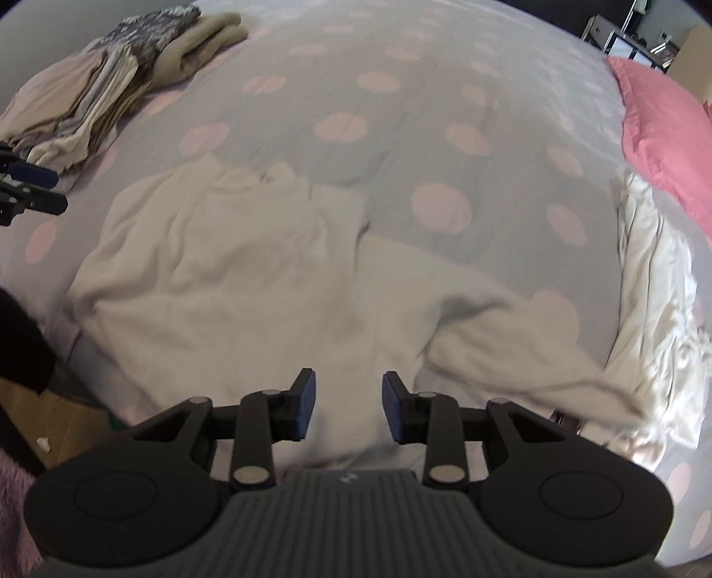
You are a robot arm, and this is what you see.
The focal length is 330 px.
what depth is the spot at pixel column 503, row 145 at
0.426 meters.
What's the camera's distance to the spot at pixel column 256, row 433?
0.072 meters.
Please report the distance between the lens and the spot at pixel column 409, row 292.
0.309 meters.
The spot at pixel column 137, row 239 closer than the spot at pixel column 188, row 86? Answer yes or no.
Yes.
